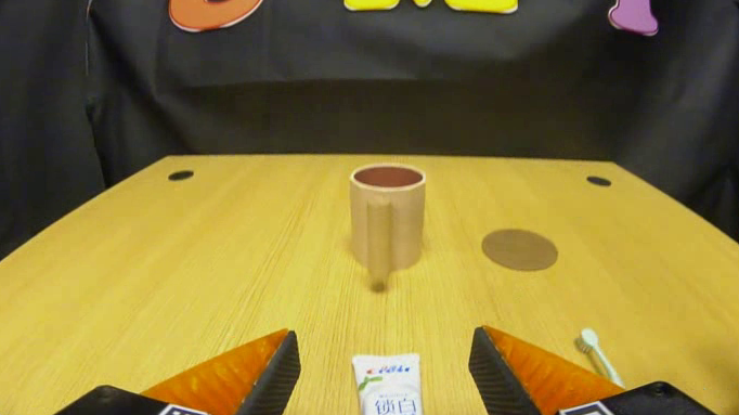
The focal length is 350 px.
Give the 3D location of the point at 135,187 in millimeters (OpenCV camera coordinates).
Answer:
(-420, -36, 520)

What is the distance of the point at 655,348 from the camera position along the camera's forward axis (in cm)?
18.4

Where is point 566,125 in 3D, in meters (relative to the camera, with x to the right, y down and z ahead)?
(0.400, -0.190, 0.607)

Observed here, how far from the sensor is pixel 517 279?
296 millimetres

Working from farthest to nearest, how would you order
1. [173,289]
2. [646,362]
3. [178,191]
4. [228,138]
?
[228,138], [178,191], [173,289], [646,362]

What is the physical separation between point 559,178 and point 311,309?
1.627ft

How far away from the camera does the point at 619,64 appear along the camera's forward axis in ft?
1.695

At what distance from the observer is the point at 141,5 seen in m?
0.545

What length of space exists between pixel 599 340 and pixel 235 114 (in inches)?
29.08

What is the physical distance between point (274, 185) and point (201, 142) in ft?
1.034

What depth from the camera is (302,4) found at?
1.868 ft

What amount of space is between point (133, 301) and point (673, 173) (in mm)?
948

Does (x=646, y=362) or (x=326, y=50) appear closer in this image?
(x=646, y=362)

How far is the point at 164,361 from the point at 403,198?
0.797 feet

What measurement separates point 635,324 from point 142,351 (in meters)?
0.399

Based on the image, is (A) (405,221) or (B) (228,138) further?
(B) (228,138)

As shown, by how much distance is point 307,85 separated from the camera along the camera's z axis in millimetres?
633

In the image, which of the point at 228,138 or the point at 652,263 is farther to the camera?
the point at 228,138

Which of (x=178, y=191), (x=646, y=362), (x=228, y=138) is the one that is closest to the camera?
(x=646, y=362)

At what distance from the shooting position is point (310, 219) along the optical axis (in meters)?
0.419

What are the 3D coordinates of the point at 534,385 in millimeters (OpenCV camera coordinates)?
(53, 66, 89)

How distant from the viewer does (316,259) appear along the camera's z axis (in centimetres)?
33.6

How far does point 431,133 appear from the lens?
0.660 meters
